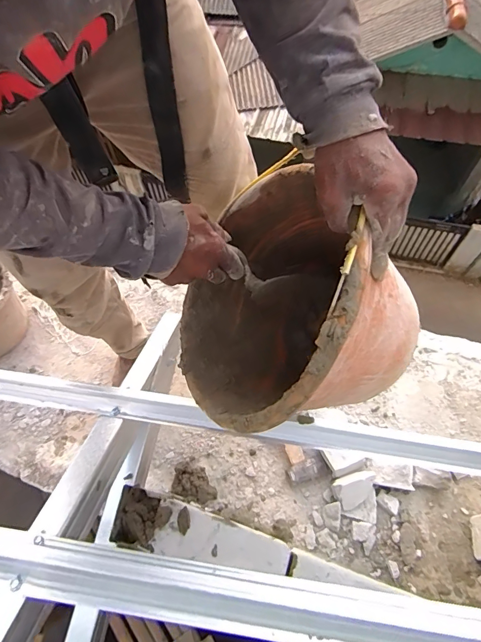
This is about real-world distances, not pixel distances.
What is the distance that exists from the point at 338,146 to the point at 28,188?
0.24m

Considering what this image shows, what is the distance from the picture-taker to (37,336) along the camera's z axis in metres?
1.01

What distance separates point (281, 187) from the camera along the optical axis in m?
0.43

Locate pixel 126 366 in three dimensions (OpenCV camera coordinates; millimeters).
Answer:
(-264, 106, 907)

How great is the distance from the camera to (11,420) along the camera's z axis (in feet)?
2.83

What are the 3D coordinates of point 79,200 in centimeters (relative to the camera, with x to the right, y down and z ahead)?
(-13.4, -10.0, 32.6)

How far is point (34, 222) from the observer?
316mm

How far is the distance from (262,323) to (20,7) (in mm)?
454

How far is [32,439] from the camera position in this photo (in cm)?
83.7

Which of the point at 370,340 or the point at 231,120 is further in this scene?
the point at 231,120

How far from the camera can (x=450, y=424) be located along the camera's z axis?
2.818 ft

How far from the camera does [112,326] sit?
2.456ft

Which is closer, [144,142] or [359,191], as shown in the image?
[359,191]

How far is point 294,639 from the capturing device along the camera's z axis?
1.175ft

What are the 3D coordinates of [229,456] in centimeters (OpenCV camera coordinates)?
(-2.4, 29.0, 83.7)

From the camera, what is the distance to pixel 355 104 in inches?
11.66

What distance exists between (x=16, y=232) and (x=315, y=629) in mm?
437

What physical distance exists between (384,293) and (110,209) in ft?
0.87

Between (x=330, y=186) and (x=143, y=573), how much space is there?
402mm

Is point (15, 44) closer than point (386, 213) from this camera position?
Yes

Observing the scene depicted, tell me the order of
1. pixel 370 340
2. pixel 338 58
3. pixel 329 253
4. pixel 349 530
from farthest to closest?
1. pixel 349 530
2. pixel 329 253
3. pixel 370 340
4. pixel 338 58

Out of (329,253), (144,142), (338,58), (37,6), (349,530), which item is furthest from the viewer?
(349,530)

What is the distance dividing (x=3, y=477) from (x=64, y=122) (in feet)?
7.64
